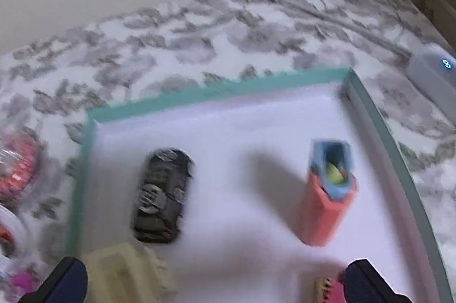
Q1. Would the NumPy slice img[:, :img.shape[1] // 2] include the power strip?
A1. No

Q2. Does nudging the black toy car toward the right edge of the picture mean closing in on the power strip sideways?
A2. Yes

